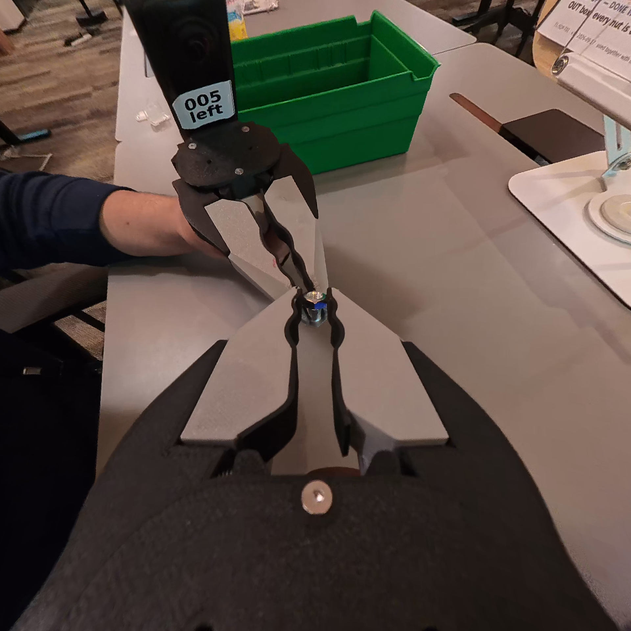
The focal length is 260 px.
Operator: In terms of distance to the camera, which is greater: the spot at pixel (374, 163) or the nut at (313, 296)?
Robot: the spot at pixel (374, 163)
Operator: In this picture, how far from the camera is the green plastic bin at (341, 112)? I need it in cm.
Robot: about 31.6 centimeters
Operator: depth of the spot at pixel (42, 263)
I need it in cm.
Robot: about 32.9 centimeters
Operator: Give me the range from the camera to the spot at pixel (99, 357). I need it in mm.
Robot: about 1132 millimeters
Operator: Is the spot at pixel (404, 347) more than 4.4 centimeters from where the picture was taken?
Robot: yes
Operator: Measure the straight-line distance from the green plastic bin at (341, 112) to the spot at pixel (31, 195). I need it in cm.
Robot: about 35.5 centimeters
